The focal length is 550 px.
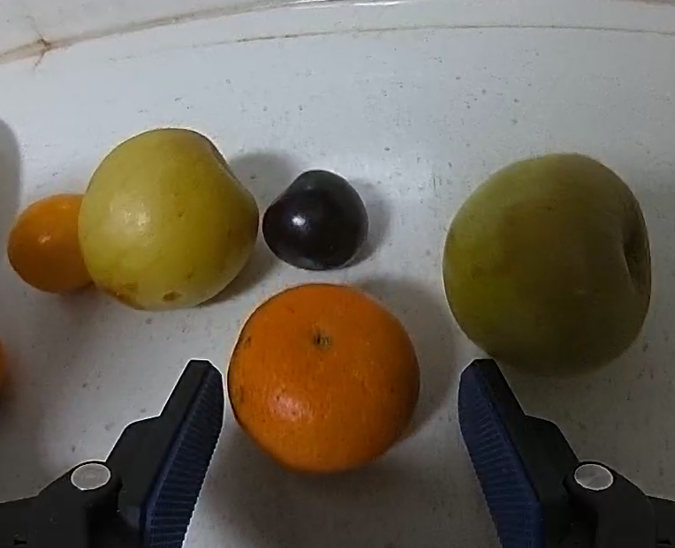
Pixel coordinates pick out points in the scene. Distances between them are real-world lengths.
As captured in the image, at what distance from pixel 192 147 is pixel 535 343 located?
93 millimetres

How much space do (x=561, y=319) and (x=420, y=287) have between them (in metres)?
0.055

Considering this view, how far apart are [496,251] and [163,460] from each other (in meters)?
0.071

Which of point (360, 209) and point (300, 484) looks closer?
point (300, 484)

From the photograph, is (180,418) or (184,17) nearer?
(180,418)

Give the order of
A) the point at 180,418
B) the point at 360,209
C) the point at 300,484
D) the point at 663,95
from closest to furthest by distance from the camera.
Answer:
the point at 180,418
the point at 300,484
the point at 360,209
the point at 663,95

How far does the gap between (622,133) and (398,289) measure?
0.096 meters

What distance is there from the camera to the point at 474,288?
0.106m

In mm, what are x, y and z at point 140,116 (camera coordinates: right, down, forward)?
(-85, -67, 216)

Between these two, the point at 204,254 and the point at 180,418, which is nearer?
the point at 180,418

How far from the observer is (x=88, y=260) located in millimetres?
135

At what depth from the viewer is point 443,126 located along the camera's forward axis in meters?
0.179

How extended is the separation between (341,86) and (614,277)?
13.9cm

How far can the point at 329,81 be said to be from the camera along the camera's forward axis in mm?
203

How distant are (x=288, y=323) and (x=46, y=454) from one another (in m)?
0.091

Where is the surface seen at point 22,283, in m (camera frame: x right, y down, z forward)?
(-0.114, 0.006, 0.175)

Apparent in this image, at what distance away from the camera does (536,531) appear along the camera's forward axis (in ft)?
0.232

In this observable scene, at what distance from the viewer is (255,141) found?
0.192 m

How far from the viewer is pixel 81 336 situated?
0.158 meters

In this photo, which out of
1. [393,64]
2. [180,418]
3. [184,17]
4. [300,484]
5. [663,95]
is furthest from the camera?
[184,17]

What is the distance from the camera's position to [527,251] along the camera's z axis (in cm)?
9.7

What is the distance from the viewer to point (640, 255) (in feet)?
0.329

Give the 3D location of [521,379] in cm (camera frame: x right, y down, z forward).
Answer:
(4.5, 2.7, 12.7)
